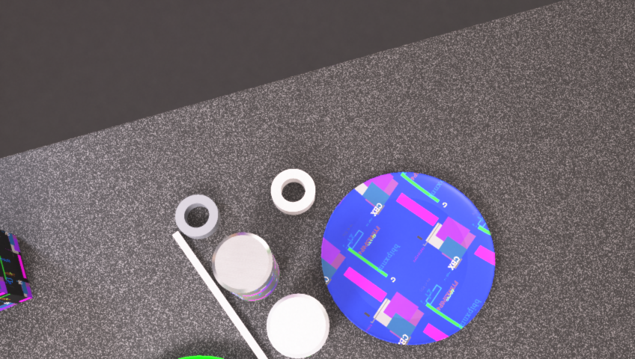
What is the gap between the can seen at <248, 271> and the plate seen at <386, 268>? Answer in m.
0.054
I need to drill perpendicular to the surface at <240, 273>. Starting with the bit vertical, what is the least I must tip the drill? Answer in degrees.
0
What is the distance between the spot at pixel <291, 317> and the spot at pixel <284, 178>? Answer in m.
0.208
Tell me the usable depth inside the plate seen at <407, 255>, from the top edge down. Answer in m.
0.012
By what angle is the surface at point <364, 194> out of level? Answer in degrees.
20
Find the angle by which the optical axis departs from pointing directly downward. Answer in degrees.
16
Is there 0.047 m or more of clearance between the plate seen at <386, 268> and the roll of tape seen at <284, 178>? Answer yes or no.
No.
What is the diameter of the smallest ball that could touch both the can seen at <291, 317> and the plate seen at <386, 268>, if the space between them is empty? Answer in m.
0.019
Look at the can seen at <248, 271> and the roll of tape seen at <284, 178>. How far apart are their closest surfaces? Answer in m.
0.056
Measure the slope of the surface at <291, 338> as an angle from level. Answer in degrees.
0
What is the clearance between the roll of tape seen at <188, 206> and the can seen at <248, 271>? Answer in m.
0.043
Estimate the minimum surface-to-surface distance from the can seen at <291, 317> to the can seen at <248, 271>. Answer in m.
0.024
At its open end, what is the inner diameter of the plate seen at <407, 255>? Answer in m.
0.215
